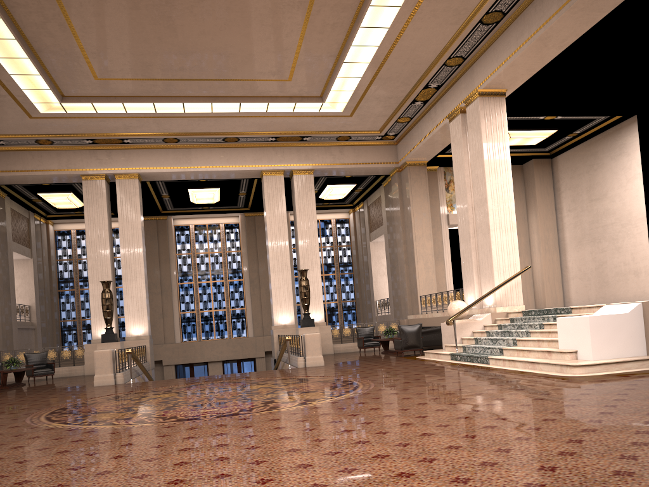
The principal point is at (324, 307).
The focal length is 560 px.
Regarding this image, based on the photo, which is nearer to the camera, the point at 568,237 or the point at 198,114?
the point at 198,114

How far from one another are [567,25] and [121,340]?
68.4 ft

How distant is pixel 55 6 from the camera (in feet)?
35.0

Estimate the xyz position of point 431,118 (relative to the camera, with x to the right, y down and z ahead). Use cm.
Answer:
(317, -559, 1649)

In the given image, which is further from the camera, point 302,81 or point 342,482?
point 302,81

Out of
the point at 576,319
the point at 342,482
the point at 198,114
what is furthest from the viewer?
the point at 198,114

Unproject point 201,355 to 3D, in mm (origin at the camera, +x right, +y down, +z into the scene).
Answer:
(-5378, 2094, 24485)

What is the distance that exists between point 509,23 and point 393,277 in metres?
10.7

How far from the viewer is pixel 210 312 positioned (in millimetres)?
25592

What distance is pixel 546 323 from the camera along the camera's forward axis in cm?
1067

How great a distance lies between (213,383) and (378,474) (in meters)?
7.91

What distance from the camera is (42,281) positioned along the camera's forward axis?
74.9ft

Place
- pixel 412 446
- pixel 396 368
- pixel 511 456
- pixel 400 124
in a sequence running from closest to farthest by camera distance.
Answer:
pixel 511 456, pixel 412 446, pixel 396 368, pixel 400 124

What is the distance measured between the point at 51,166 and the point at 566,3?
49.0ft

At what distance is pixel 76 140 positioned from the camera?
17175 mm

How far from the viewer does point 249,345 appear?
2489 centimetres

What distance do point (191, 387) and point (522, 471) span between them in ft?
27.2

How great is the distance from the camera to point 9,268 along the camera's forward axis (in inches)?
762

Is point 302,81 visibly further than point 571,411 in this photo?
Yes

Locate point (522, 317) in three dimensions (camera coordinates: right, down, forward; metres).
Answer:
(4.28, 0.21, 12.07)

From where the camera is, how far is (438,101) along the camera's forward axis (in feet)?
52.2

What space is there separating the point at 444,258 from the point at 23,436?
16115 mm

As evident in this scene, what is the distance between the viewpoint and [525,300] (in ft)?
67.2
